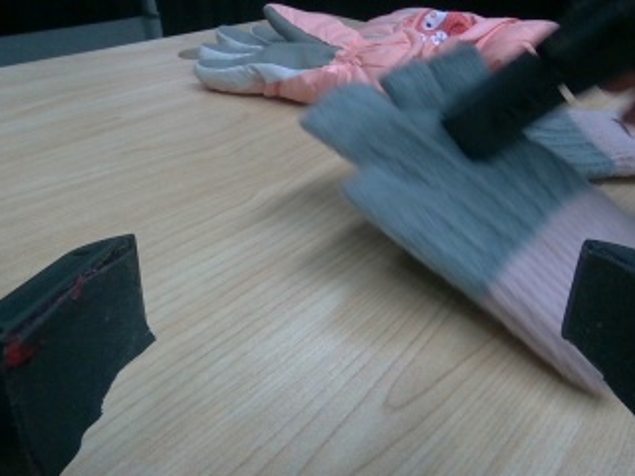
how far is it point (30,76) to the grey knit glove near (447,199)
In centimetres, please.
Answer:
40.7 cm
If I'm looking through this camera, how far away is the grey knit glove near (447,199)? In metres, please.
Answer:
0.167 m
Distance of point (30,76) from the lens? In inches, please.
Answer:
15.3 in
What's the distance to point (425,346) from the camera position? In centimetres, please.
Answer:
15.9 cm
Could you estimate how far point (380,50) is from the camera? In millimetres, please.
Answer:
307 mm
